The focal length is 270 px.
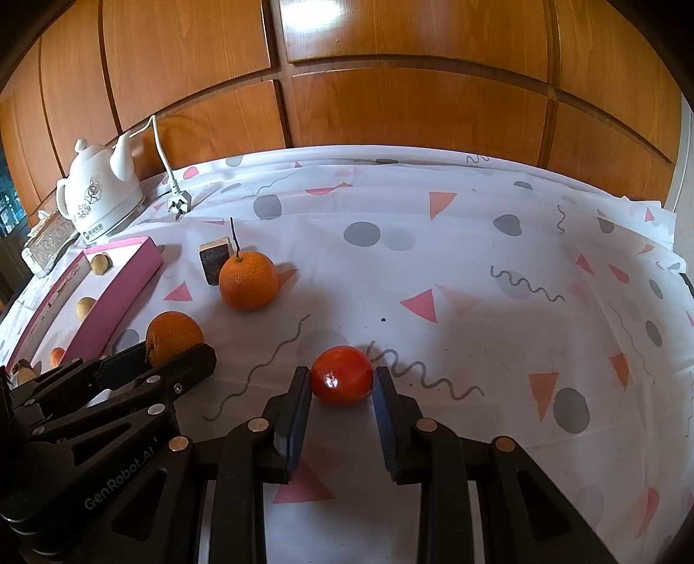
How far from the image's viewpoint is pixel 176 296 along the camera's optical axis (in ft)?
0.603

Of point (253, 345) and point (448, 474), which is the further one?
point (253, 345)

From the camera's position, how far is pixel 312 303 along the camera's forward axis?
6.81 inches

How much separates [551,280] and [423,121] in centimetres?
26.4

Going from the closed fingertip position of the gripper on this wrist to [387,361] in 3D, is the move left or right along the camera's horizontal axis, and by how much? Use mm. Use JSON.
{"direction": "right", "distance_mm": 24}

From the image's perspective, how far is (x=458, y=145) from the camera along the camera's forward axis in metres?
0.299

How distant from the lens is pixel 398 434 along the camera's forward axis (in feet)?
0.244

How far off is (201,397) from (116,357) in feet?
0.188

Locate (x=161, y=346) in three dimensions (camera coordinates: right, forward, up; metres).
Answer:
(-0.099, 0.122, -0.024)

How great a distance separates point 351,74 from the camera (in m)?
0.256

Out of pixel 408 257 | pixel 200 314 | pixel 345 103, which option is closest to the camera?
pixel 200 314

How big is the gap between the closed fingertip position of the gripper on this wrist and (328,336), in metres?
0.031

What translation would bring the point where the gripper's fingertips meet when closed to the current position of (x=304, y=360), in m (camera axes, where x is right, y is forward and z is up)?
(-0.021, 0.014, 0.005)

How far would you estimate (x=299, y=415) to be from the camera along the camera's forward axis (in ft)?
0.284

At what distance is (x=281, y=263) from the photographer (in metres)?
0.203

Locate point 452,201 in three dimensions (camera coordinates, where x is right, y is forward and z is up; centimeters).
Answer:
(9.9, 20.9, 9.0)

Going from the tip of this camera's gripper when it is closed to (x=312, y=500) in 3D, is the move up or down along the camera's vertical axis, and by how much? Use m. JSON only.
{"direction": "down", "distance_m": 0.049}

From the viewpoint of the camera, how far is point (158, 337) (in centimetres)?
12.3

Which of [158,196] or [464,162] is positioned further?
[158,196]

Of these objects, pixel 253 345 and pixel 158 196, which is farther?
pixel 158 196

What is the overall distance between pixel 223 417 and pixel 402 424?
9.3 centimetres

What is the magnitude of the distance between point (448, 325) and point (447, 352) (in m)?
0.020

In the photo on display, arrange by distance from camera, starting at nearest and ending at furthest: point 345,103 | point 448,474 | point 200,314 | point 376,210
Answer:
1. point 448,474
2. point 200,314
3. point 376,210
4. point 345,103

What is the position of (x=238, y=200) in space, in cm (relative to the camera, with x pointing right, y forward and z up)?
(-11.2, 26.1, 11.2)

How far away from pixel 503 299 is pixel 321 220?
16.6 cm

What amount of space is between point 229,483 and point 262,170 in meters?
0.381

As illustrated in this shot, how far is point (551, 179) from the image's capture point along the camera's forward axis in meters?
0.270
